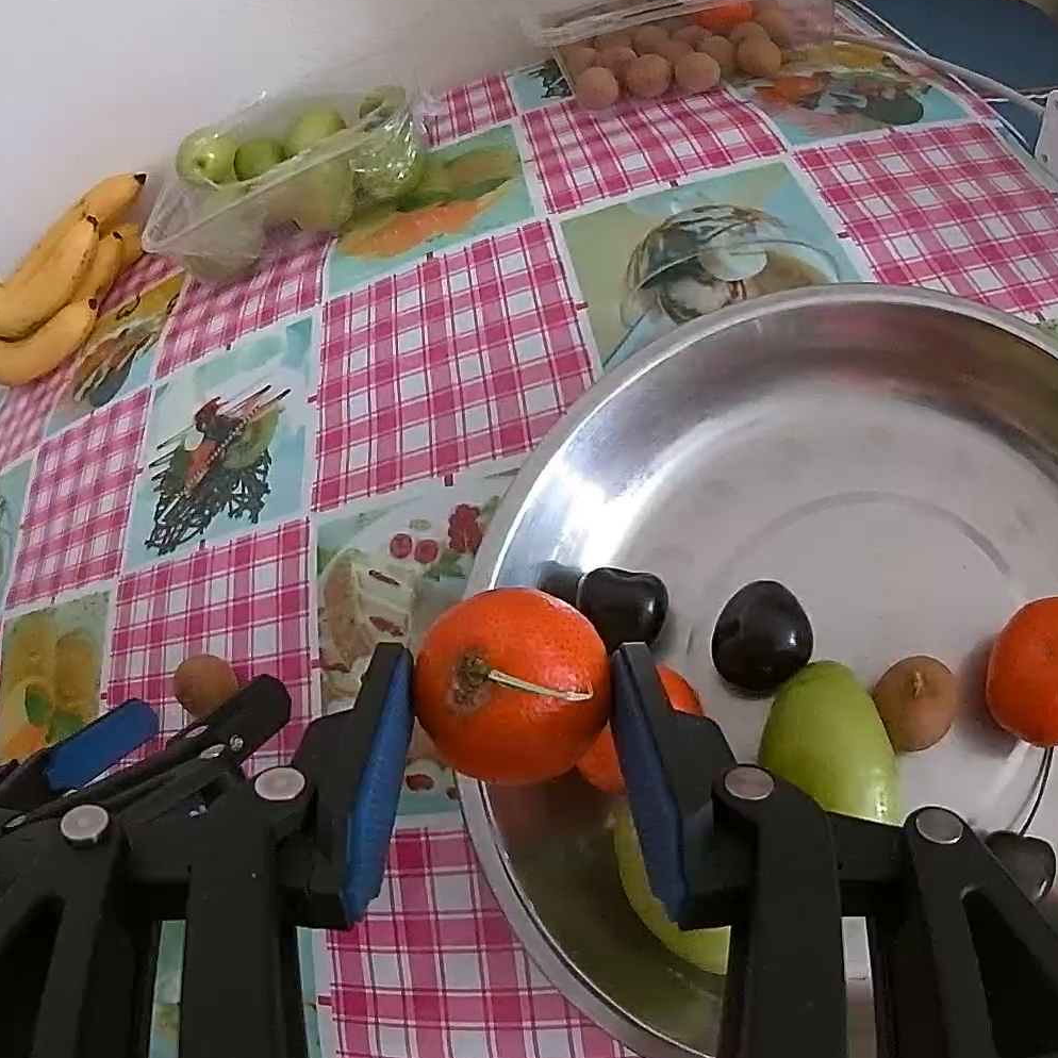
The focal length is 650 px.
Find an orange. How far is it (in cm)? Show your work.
Position in the image: (493, 730)
Edges: (413, 684), (609, 684)
Apparent span = 609 − 413 = 196 px
Actual span ≈ 3.4 cm
Distance from the camera = focal length × actual span ÷ apparent span = 650 × 3.4 ÷ 196 = 11.3 cm
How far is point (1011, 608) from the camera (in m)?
0.15
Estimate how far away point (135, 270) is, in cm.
45.2
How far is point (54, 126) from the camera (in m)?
0.36
